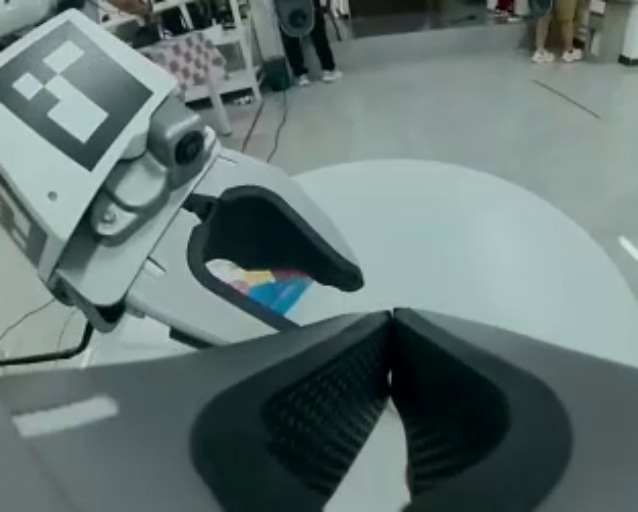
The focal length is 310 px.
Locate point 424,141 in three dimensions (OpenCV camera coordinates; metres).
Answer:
(0.600, -0.642, 1.610)

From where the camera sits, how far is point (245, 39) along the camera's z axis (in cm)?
221.0

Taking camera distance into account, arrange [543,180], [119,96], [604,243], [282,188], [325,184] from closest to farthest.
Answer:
[119,96] → [282,188] → [325,184] → [604,243] → [543,180]

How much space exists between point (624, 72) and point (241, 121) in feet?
12.017

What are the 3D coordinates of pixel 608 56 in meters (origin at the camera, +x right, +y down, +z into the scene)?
(2.924, -1.878, 1.809)

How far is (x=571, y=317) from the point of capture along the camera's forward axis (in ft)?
0.717

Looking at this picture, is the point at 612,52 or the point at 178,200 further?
the point at 612,52

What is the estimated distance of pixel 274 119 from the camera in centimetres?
223.1

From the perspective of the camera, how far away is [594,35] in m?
1.757

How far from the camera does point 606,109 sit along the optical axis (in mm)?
1395

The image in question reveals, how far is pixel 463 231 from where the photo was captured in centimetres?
31.4

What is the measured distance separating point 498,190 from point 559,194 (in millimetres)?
1177

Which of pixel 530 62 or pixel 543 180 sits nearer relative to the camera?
pixel 543 180

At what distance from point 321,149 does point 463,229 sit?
5.211ft

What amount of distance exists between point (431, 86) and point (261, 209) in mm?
2504

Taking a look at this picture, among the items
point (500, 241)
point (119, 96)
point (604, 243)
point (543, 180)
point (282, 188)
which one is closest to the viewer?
point (119, 96)

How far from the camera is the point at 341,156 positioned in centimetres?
168.7

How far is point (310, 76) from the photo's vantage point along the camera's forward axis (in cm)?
264.7

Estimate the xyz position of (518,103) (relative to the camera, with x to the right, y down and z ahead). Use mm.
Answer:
(1394, -1024, 1680)

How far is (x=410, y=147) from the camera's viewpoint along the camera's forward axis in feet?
5.277

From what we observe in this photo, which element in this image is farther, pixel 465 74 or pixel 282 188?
pixel 465 74

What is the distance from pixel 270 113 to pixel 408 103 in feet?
3.669

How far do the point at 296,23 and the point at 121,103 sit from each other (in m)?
2.719
